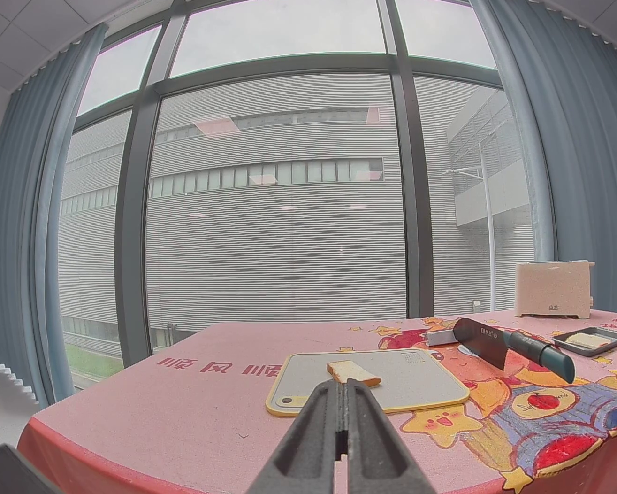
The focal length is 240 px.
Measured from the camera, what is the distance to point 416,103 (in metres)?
1.005

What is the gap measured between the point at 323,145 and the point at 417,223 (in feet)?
1.990

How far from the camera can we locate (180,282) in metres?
1.238

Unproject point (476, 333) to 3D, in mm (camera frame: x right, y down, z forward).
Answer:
(294, 151, 355)

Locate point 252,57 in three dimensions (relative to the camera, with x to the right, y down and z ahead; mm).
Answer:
(-361, -1146, 1274)

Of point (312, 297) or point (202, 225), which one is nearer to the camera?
point (312, 297)

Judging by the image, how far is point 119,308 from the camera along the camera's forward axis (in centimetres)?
109.7

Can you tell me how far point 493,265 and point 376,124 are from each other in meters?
0.926

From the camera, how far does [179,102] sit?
131.6 cm

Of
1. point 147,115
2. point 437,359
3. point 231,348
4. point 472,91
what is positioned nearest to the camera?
point 437,359

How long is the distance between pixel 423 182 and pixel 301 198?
570mm

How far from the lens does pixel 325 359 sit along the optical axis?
40.8cm

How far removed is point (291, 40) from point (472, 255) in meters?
1.604

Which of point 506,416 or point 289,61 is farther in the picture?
point 289,61

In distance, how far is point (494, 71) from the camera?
1.013 metres

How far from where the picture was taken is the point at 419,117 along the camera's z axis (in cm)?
99.9

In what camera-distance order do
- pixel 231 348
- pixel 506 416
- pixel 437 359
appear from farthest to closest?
pixel 231 348 > pixel 437 359 > pixel 506 416

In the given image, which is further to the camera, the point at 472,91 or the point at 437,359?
the point at 472,91

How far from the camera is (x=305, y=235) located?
1170 mm

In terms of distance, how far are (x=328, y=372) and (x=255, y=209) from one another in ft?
3.227

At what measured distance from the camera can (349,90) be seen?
119.1 cm

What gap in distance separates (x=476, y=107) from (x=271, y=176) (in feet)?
3.831

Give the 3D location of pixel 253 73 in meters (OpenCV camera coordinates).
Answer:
(-0.331, -0.981, 1.222)
